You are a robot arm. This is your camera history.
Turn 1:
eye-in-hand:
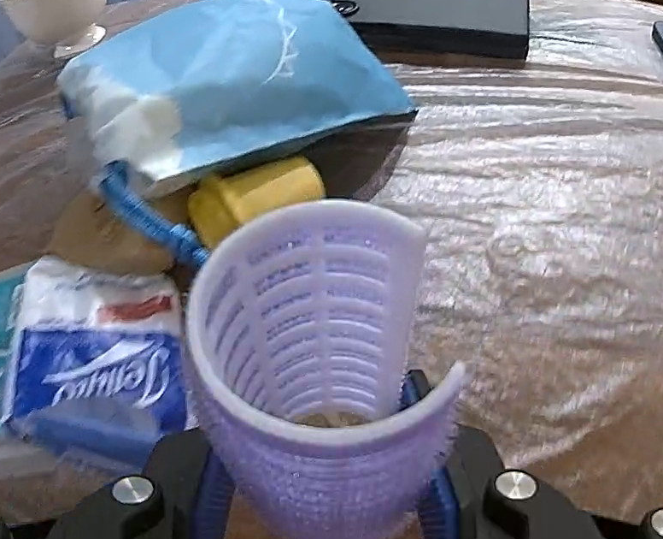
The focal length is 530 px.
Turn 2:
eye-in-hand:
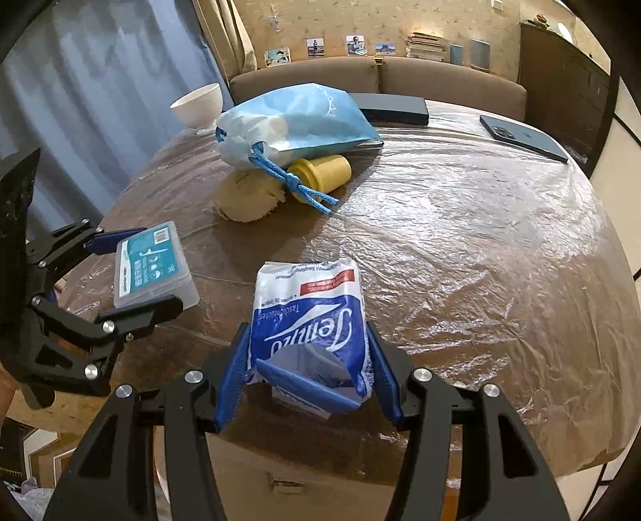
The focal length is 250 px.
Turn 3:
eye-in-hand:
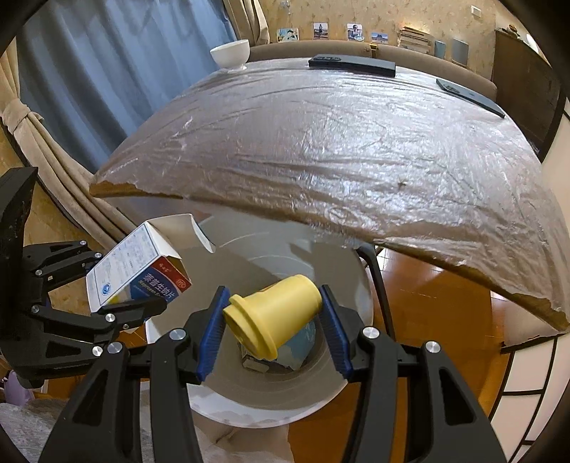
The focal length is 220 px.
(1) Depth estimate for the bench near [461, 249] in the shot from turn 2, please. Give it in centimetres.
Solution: 15.5 centimetres.
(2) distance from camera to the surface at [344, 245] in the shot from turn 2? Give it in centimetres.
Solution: 17.5 centimetres.
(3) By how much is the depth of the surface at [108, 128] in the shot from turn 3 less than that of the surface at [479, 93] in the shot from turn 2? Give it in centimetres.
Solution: 28.1 centimetres.
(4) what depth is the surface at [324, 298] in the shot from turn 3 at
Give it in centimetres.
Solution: 10.8 centimetres.
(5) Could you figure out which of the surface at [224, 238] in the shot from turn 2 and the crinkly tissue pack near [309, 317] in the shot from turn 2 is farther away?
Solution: The surface at [224, 238] in the shot from turn 2.
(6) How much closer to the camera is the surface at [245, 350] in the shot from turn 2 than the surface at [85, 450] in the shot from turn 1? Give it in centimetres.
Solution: 3.4 centimetres.
